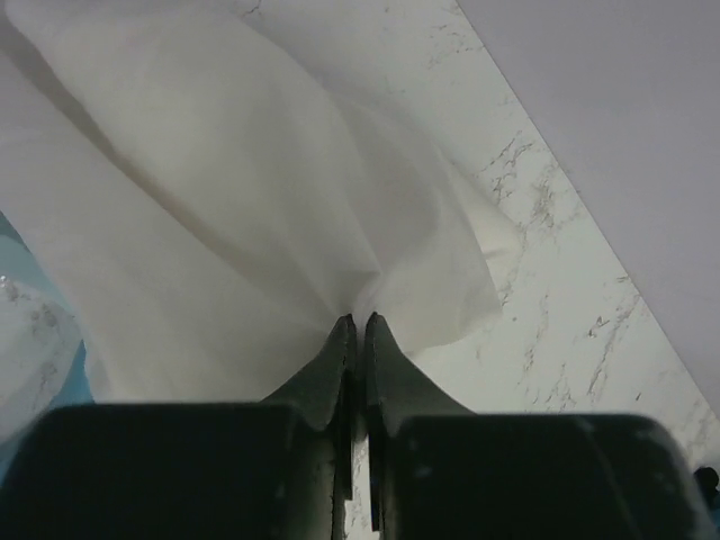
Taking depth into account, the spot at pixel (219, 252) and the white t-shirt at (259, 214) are 2.7 centimetres apart.
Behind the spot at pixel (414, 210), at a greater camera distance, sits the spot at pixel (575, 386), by 15.8 centimetres.
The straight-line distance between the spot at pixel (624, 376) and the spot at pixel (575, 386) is 7.0 centimetres.
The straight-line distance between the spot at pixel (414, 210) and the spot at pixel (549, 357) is 21.2 centimetres.
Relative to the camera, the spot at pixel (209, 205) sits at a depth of 21.2 centimetres.
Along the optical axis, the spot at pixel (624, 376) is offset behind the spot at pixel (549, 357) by 5.7 centimetres.
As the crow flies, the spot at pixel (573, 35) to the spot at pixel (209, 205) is 20.6 centimetres.
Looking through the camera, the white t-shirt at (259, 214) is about 21.9 centimetres away.
